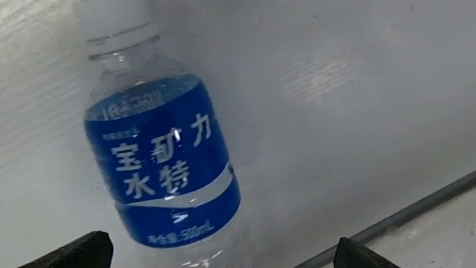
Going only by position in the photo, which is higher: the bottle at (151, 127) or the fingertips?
the bottle at (151, 127)
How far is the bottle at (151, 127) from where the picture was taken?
17.6cm
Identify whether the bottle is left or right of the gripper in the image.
left
